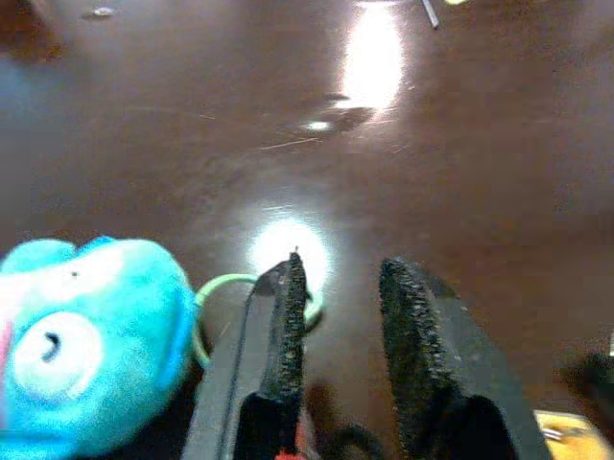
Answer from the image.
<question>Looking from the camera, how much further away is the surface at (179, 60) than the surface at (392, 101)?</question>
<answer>4.3 centimeters</answer>
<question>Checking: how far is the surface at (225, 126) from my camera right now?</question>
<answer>22.5 centimeters</answer>
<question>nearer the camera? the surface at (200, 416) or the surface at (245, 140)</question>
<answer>the surface at (200, 416)</answer>
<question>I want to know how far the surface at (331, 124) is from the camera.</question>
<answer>22.0 centimeters</answer>
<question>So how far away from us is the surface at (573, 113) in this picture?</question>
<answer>21.2 centimeters</answer>
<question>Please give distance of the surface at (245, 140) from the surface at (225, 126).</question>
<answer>1.9 centimeters</answer>
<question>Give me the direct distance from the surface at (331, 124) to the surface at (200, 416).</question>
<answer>18.3 centimeters</answer>
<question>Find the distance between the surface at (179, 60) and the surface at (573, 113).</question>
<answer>24.8 centimeters</answer>
